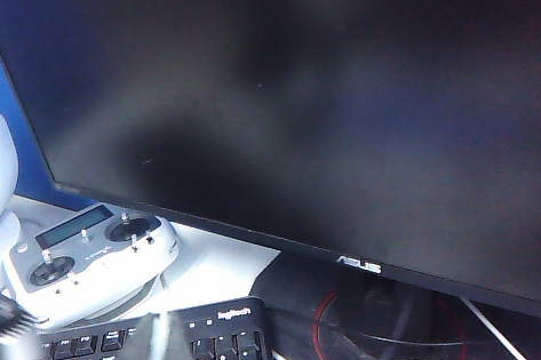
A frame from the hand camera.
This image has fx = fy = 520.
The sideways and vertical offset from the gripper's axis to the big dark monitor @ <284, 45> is 5 centimetres right and 4 centimetres down.
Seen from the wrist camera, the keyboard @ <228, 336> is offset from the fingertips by 2 centimetres right.
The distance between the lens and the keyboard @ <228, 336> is 45 centimetres.
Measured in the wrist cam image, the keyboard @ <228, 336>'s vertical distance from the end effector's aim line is 32 centimetres down.
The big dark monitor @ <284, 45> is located 21 centimetres from the end effector's fingertips.
